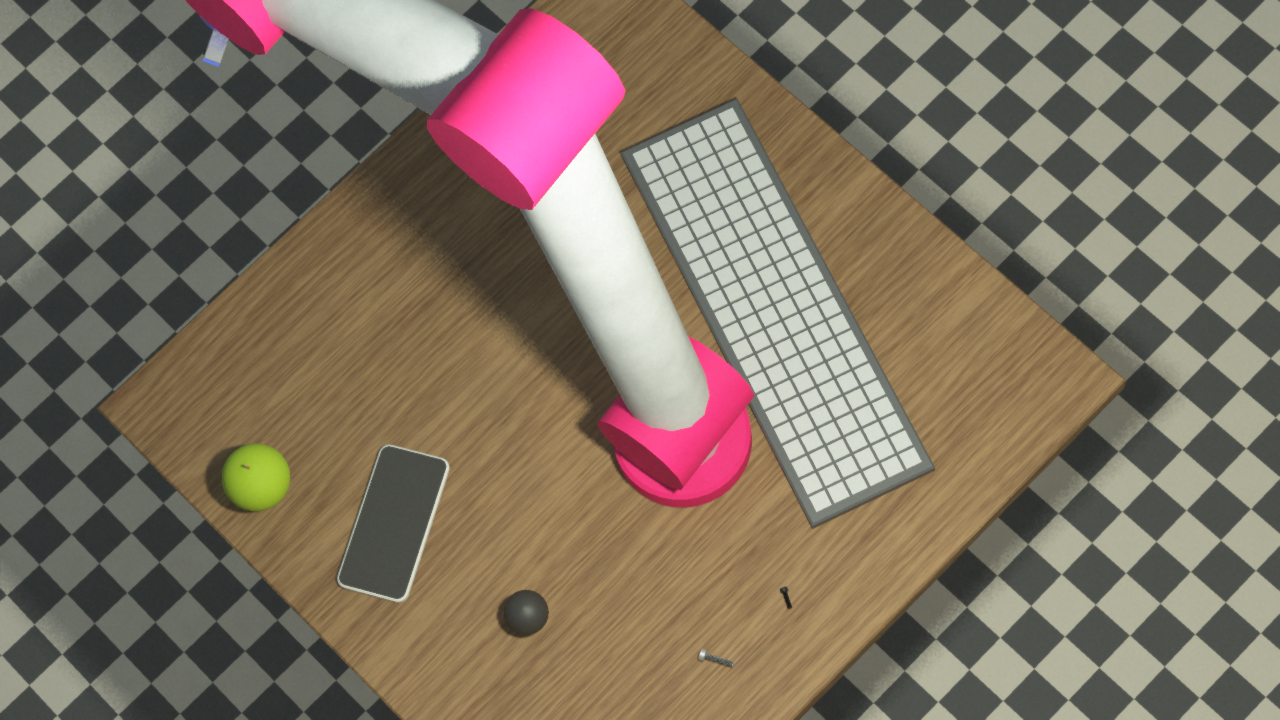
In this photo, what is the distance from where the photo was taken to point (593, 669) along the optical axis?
2413 millimetres

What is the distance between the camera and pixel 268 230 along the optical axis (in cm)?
342.3

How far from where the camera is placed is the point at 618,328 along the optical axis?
7.014ft

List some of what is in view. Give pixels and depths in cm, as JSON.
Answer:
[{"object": "ball", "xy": [526, 612], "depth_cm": 239.4}, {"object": "phone", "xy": [393, 523], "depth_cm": 247.0}]

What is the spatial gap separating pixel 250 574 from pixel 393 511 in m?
0.842

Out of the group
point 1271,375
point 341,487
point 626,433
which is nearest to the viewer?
point 626,433

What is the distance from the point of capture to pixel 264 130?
3.473 meters

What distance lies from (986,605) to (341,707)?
0.810 meters

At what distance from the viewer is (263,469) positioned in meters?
2.447

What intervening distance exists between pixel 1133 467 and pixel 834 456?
34.59 inches

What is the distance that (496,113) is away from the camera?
1837 millimetres

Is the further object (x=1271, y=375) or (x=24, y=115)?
(x=24, y=115)

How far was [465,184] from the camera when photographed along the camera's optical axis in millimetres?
2592

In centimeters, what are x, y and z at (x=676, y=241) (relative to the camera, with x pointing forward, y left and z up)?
(253.5, -3.6, 11.7)

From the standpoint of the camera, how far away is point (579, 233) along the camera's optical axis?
1989 millimetres

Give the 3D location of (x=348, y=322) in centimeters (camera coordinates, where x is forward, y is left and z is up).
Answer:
(255.3, 29.0, 3.7)

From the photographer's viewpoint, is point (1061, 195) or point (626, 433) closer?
point (626, 433)

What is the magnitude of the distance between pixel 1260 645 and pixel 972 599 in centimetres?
35.1
